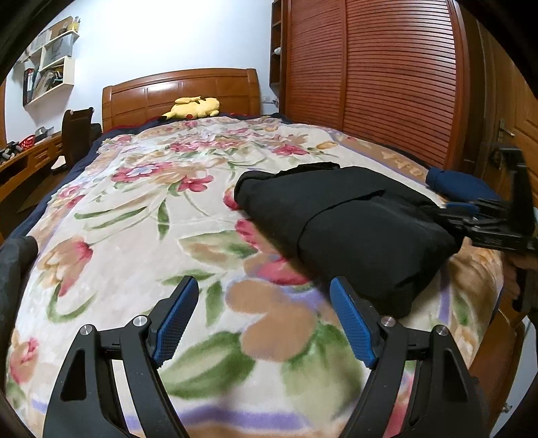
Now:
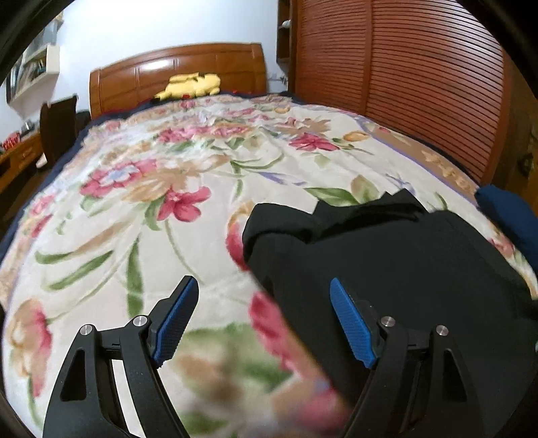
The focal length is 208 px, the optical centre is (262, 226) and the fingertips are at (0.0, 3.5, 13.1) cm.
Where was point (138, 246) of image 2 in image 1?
[165, 203]
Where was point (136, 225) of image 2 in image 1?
[163, 194]
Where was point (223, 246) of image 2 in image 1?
[221, 201]
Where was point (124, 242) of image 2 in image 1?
[155, 202]
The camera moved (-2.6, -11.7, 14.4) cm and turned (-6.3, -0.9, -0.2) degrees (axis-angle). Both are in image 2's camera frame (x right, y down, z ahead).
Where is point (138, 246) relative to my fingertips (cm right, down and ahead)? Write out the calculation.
Same point in image 1: (165, 203)
Lens distortion: too large to triangulate
Depth by eye ≈ 24.1 cm
Right of the camera ≈ -16.6 cm
Down from the camera ≈ 2.7 cm
From the fingertips = (right, down, depth) − fingertips = (-16.6, 2.7, 24.1) − (0.0, 3.5, 13.1) = (-16.6, -0.8, 11.0) cm
If I closed now, would that point be between the fingertips? no
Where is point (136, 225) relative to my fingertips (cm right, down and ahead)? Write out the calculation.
Same point in image 1: (163, 194)
Lens distortion: too large to triangulate
Depth by eye ≈ 27.2 cm
Right of the camera ≈ -19.0 cm
Down from the camera ≈ -0.1 cm
From the fingertips = (right, down, depth) − fingertips = (-19.0, -0.1, 27.2) − (0.0, 3.5, 13.1) = (-19.0, -3.6, 14.1) cm
If I closed now, would that point be between the fingertips? no
